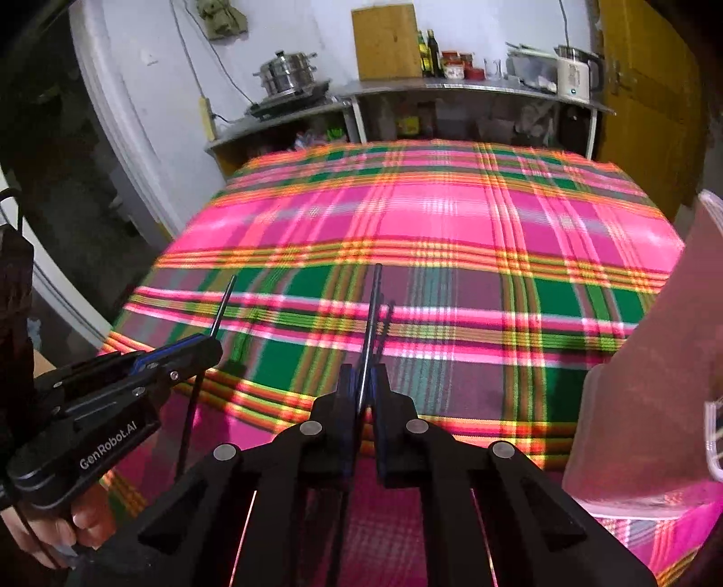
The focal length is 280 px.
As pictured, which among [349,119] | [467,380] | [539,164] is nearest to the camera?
[467,380]

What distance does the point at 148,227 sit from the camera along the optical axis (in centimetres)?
147.1

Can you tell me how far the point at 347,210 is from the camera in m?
0.285

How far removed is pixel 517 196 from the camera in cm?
25.6

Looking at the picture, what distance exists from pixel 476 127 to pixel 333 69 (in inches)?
31.04

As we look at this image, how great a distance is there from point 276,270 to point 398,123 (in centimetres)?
125.6

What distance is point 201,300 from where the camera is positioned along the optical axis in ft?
0.830

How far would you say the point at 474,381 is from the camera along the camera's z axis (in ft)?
0.498

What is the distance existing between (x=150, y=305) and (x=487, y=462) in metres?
0.365

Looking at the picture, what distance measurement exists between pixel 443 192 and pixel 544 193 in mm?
130

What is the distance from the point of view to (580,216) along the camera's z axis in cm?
22.0

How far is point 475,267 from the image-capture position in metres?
0.202

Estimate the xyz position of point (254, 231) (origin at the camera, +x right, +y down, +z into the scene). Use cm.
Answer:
(-12.4, -8.5, 30.8)

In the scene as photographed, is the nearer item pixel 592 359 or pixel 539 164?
pixel 592 359

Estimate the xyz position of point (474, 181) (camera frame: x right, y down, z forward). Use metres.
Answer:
(0.136, -0.144, 0.286)

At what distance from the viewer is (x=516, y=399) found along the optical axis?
5.44 inches

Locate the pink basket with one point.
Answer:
(646, 398)

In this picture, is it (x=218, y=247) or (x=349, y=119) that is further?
(x=349, y=119)
